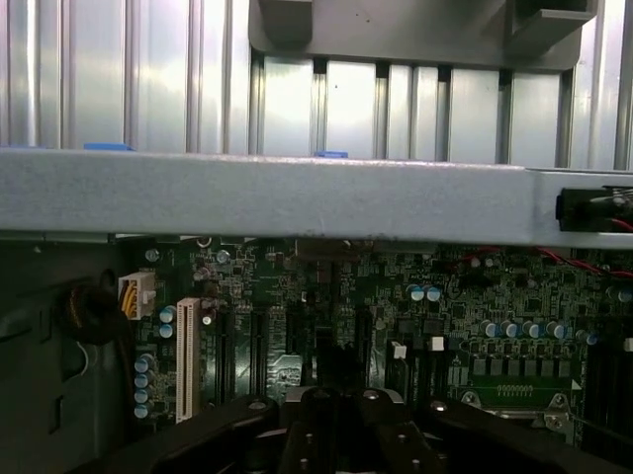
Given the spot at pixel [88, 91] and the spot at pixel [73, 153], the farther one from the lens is the spot at pixel [88, 91].
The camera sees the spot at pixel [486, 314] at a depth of 23.4 centimetres.
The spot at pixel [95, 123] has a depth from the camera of 24.4 centimetres.
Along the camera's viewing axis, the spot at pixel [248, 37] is 23.9 centimetres out.
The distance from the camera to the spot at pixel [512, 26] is 23.3 centimetres.
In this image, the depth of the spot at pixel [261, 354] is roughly 23.1 centimetres.
